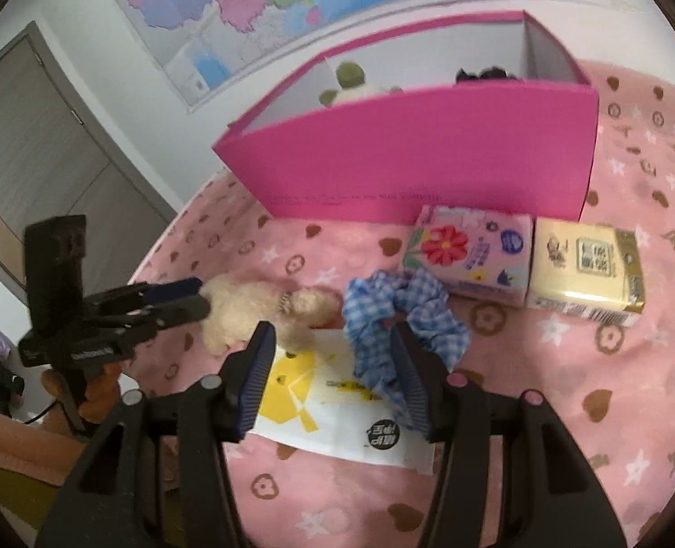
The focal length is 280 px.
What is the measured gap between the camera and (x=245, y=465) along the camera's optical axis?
0.467 feet

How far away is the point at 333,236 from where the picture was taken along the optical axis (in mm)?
236

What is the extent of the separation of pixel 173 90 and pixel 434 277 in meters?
0.833

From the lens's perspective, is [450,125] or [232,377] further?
[450,125]

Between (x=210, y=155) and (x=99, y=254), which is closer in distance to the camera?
(x=210, y=155)

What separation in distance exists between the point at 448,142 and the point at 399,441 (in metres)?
0.151

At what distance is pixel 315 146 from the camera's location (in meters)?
0.171

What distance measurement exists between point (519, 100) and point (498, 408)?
12.1cm

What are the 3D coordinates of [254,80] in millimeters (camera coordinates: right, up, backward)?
(-167, 390, -441)

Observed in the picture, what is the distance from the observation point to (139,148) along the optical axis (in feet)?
3.257

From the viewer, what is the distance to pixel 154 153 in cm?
95.1

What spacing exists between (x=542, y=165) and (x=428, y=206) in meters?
0.082

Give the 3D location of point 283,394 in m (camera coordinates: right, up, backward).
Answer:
(-0.032, -0.074, -0.155)

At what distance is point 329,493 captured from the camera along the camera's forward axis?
11.5 cm

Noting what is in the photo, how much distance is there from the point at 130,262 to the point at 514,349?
1.545 metres

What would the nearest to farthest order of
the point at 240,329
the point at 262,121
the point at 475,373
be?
the point at 475,373 < the point at 240,329 < the point at 262,121

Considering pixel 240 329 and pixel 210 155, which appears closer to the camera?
pixel 240 329

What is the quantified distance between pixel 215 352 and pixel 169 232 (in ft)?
1.070

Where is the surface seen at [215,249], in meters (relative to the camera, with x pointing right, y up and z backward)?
(-0.152, 0.030, -0.318)

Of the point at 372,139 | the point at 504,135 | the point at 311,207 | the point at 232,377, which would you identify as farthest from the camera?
the point at 311,207

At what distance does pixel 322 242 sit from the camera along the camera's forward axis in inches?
9.30

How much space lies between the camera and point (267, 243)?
0.273 meters

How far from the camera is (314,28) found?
0.298 m
